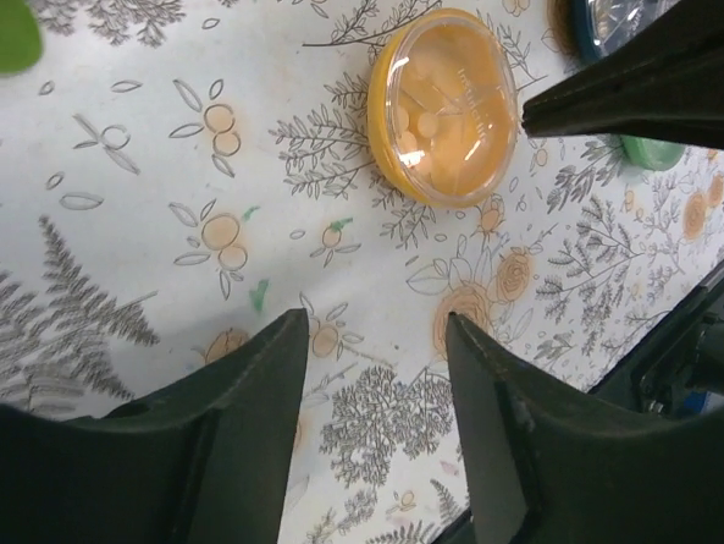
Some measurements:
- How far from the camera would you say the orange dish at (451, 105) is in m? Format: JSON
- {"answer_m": 0.199}
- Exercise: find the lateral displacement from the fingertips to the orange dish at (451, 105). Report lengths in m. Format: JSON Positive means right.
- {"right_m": 0.030}
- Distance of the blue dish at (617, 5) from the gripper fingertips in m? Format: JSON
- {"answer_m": 0.216}
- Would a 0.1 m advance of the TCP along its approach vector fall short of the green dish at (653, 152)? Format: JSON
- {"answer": true}
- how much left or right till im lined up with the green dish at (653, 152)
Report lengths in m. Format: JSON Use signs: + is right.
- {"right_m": 0.167}
